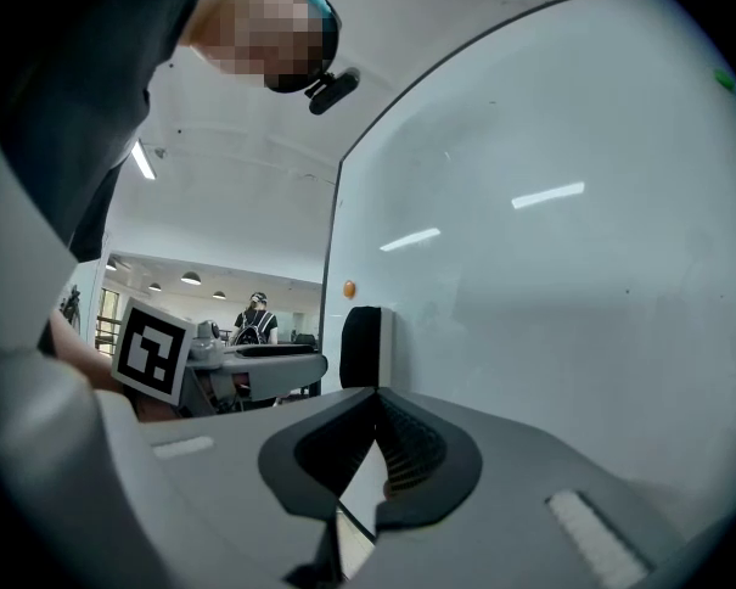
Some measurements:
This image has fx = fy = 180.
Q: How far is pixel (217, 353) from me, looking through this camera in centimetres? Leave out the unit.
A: 12.9
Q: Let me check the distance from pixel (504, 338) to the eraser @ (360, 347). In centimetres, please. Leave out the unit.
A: 15.2
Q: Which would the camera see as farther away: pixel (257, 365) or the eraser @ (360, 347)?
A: eraser @ (360, 347)
